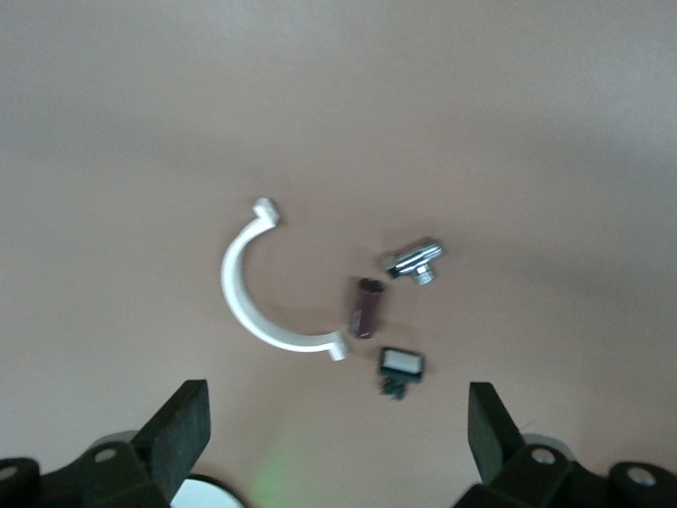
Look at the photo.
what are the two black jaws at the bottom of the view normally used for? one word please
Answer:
gripping
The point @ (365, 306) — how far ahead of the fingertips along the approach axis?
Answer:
about 311 mm
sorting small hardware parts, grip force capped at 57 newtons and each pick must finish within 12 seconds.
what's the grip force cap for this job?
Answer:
the grip force is capped at 57 newtons.
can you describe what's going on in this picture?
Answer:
a few small items are laid out on a plain beige surface: a white curved piece, a shiny silver t-shaped part, a dark cylinder and a black piece with a pale face. two black jaws poke in from the bottom corners, and part of a white round thing with a dark edge shows at the bottom left.
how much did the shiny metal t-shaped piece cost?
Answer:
can't tell from the photo
